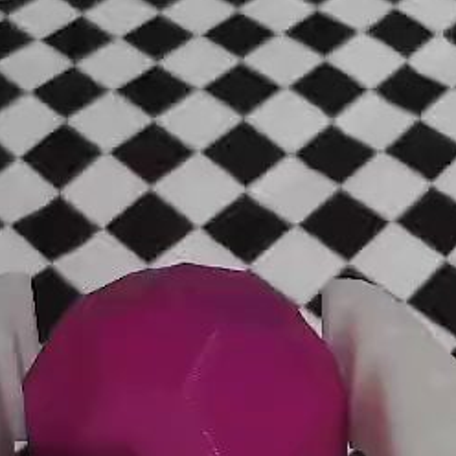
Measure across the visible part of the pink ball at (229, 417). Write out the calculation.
Actual span ≈ 3.4 cm
Edge pixels: (29, 443), (346, 403)
Span in pixels = sqrt((346 - 29)^2 + (443 - 403)^2) = 320 px
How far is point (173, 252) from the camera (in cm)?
29.4
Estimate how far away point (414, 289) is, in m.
0.281
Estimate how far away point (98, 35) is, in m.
0.363
